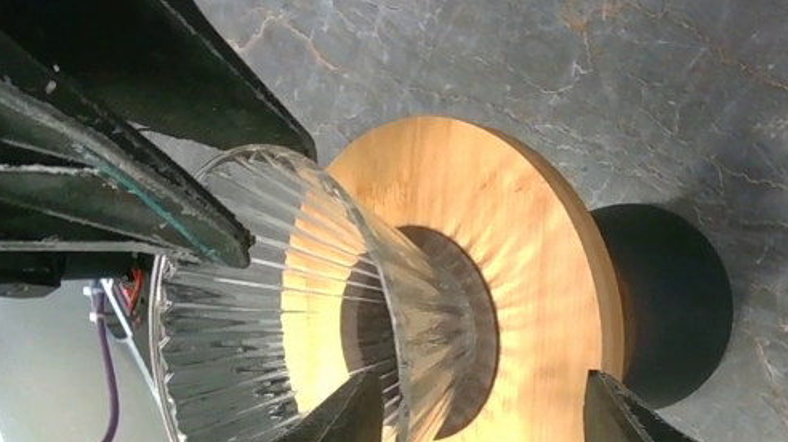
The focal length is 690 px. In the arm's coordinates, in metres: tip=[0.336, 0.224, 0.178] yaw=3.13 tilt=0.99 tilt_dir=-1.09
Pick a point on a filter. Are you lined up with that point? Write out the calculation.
Filter: at (341, 306)
Going straight down, the gripper lands at: (539, 376)
Error right in the image ≈ -0.069 m
Error up in the image ≈ 0.016 m
Image right, in the arm's axes = (cos(yaw), sin(yaw)) = (cos(3.13), sin(3.13)) = (-1.000, 0.012)
Image up, in the arm's axes = (-sin(yaw), cos(yaw)) = (-0.012, -1.000)
Move = error right × image right + error up × image up = -0.069 × (-1.000, 0.012) + 0.016 × (-0.012, -1.000) = (0.069, -0.017) m
Goal = tip + move = (0.336, 0.224) + (0.069, -0.017) = (0.405, 0.207) m
Length of the move = √(0.069² + (-0.017)²) = 0.071 m
Lined up (within 0.02 m)? 0.071 ≥ 0.02, so no
